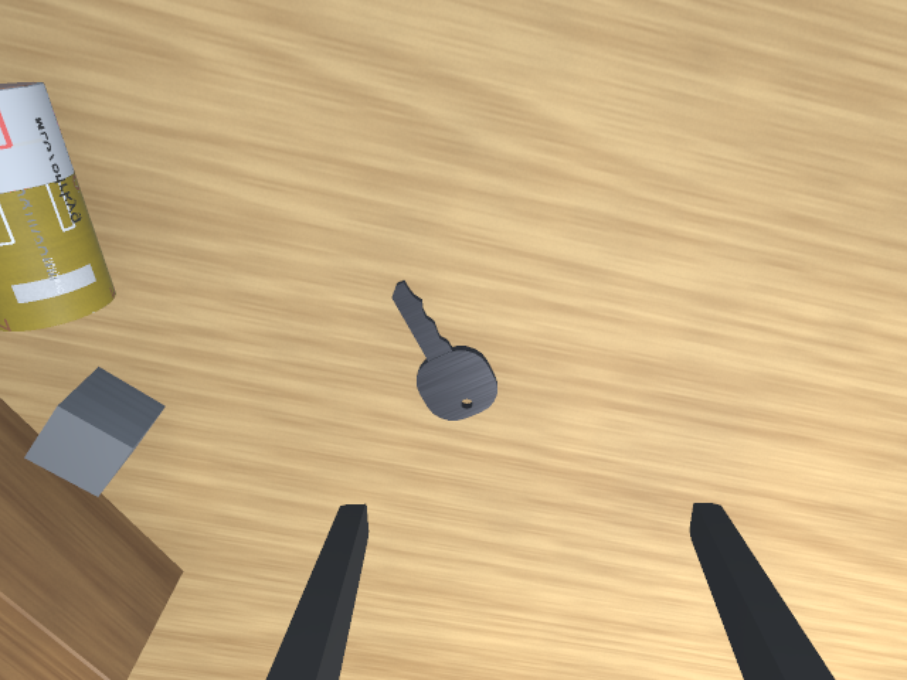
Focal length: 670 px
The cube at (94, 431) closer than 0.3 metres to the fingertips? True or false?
true
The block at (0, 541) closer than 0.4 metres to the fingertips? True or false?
true
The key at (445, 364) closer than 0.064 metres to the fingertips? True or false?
false
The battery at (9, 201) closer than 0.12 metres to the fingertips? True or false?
false
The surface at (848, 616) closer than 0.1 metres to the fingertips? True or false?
false
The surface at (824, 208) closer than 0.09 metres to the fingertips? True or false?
false
